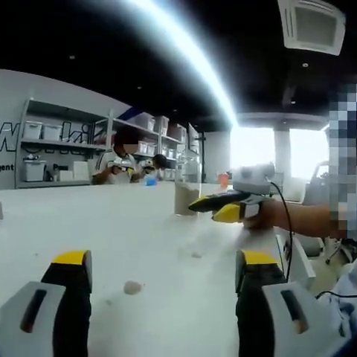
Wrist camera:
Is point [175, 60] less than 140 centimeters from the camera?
nope
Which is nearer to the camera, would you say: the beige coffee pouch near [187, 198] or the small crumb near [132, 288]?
the small crumb
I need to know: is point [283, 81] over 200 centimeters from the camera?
yep
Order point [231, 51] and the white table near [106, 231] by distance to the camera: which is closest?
the white table near [106, 231]
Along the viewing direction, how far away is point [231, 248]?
25 centimeters
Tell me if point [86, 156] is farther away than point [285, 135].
nope
